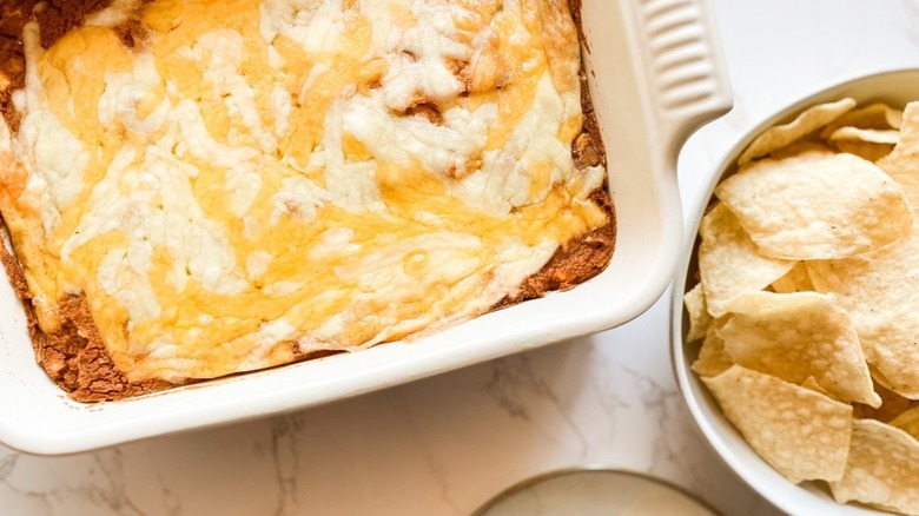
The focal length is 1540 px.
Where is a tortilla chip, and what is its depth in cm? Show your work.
Pixel: (817, 205)
Opposite edges: (715, 193), (911, 212)
Size in pixels = sqrt((911 - 715)**2 + (212 - 193)**2) = 197 px
Real size ~ 6.6 cm
Distance = focal length * real size / size in pixels = 1540 * 6.6 / 197 = 51.6 cm
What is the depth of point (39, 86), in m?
0.52
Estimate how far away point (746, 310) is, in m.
0.51
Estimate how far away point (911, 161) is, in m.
0.52
